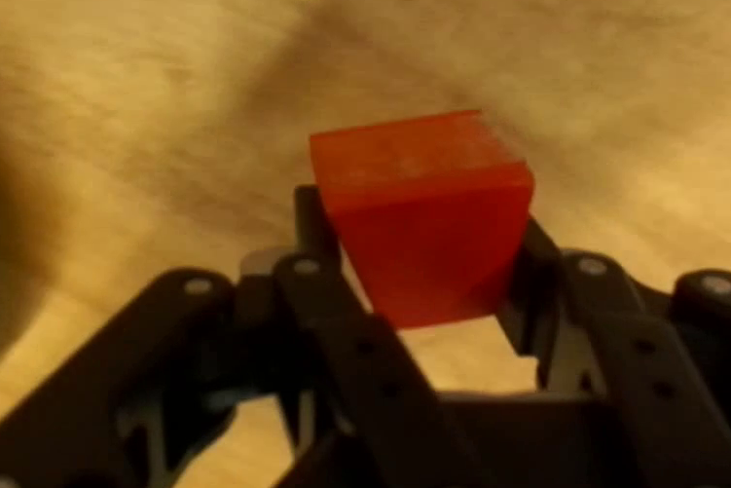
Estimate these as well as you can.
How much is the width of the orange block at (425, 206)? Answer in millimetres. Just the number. 37
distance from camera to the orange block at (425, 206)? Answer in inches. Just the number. 5.4
